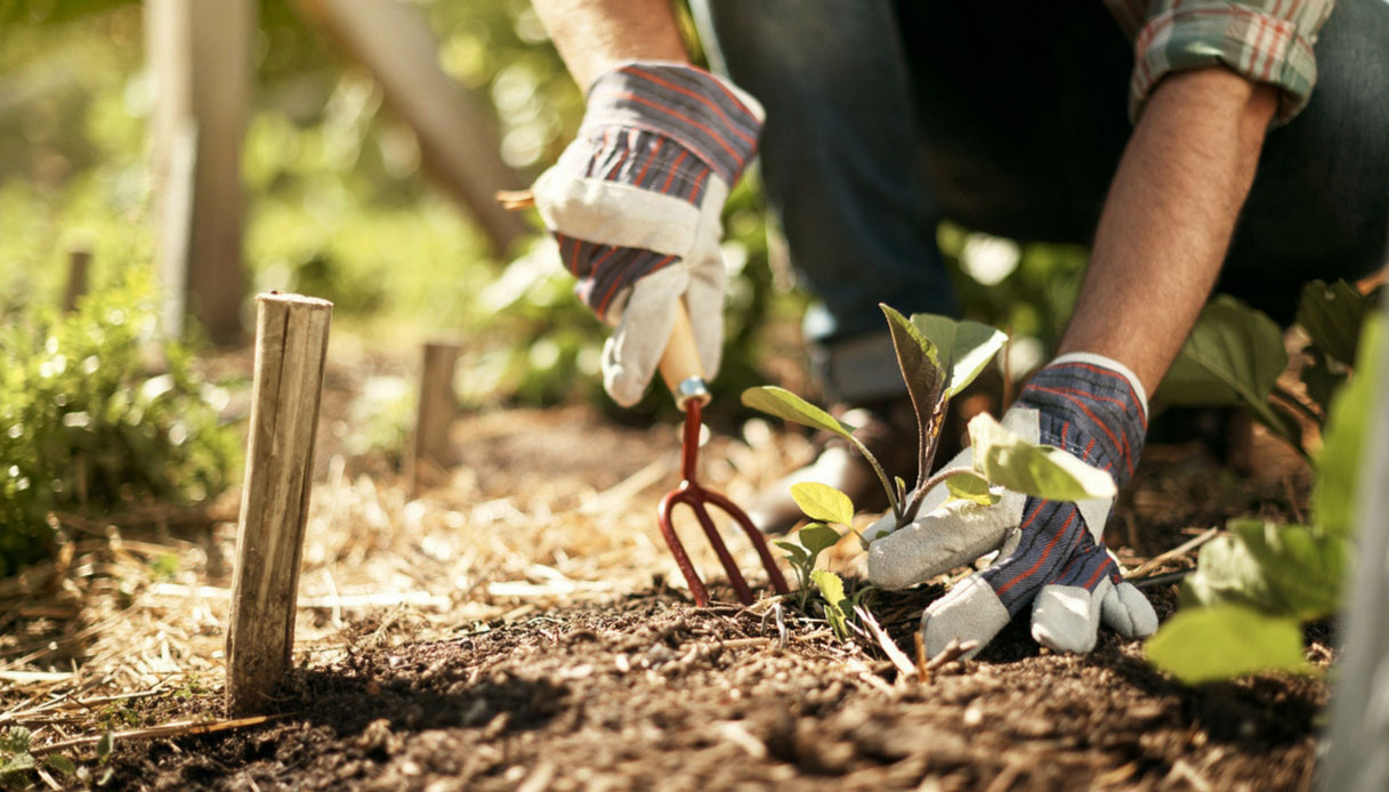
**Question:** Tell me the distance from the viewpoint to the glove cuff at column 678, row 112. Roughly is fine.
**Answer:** ~79 centimeters.

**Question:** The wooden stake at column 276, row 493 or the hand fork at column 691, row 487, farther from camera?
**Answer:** The hand fork.

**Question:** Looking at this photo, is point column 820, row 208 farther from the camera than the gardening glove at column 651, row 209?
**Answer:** Yes.

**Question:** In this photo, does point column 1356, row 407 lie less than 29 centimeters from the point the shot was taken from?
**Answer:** No.

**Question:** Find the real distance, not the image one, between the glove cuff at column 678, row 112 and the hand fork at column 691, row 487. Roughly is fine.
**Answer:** ~24 centimeters.

